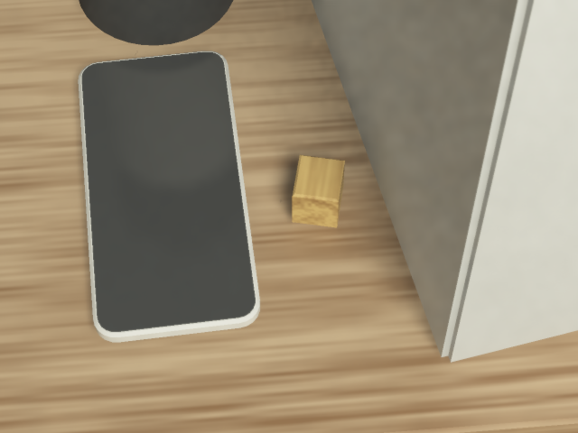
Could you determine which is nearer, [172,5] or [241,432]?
[241,432]

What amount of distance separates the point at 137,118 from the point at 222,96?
0.04 m

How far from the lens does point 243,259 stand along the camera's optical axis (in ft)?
2.11

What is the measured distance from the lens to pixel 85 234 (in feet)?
2.16

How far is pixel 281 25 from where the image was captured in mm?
727

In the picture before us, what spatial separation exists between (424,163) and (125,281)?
0.519 ft

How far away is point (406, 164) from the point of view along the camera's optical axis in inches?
23.76

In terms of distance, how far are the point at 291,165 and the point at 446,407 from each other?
14.9cm

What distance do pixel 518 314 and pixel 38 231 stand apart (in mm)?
235

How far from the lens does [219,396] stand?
2.015 ft

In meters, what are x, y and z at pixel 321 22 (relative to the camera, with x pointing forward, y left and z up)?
(0.723, -0.017, 0.104)

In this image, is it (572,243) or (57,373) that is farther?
(57,373)

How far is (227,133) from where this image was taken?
68.0cm

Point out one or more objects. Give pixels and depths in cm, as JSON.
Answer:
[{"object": "block", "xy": [318, 190], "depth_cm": 64.1}]

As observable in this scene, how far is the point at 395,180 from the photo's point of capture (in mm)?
634

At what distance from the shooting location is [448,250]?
0.56 metres

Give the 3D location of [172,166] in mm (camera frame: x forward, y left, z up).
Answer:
(670, 57, 25)

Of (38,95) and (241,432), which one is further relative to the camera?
(38,95)
